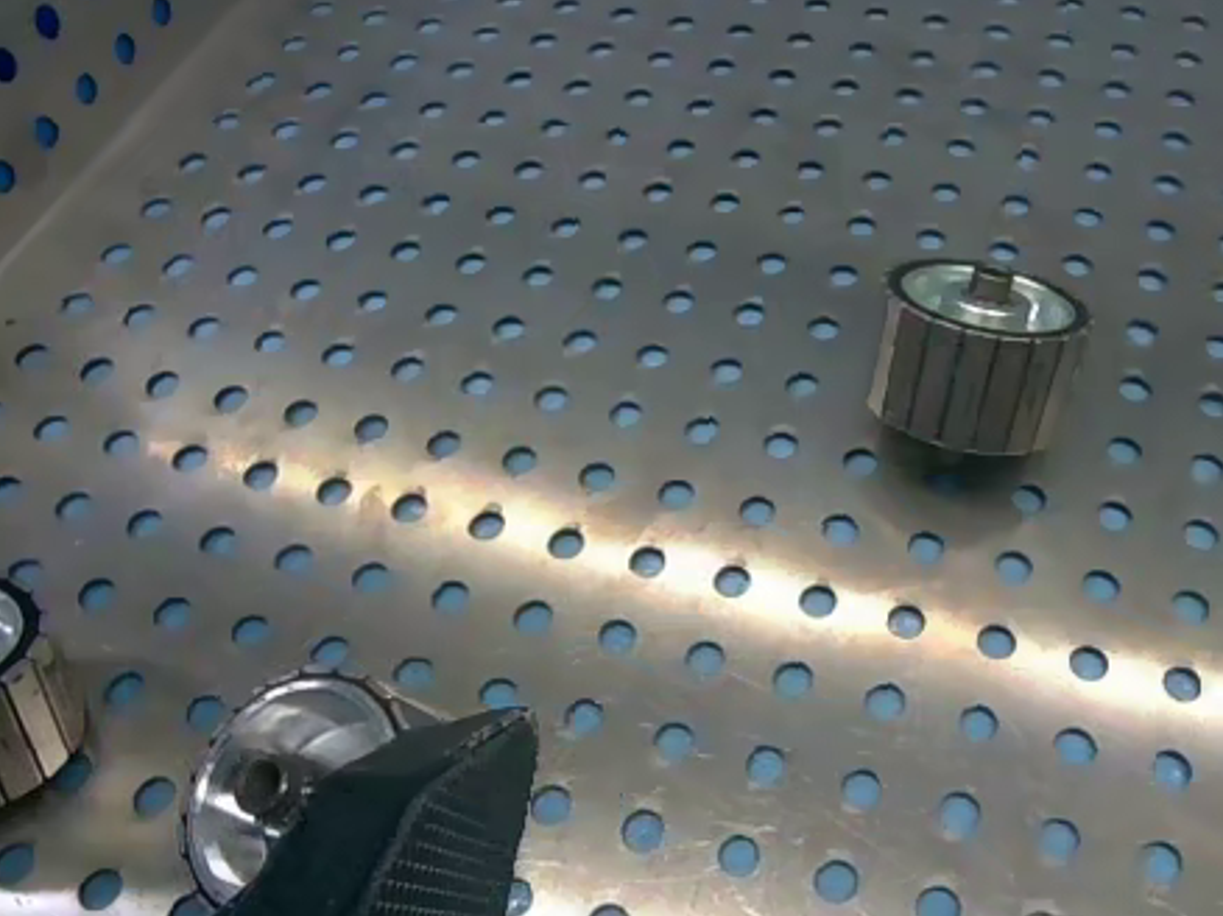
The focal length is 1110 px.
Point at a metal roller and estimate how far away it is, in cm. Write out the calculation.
Pixel: (981, 342)
Edge pixels: (883, 344), (1074, 374)
Size in the image = sqrt((1074 - 883)^2 + (374 - 344)^2) = 193 px
True size: about 3.6 cm
Distance from the camera = focal length * true size / size in the image = 1110 * 3.6 / 193 = 20.7 cm
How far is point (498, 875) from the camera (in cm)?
9.3
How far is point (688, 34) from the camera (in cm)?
31.4
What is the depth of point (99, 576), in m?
0.217
